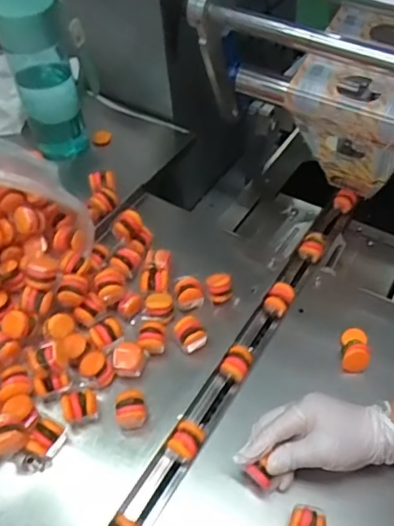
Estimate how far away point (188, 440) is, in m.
0.512
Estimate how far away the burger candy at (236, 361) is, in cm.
59.1
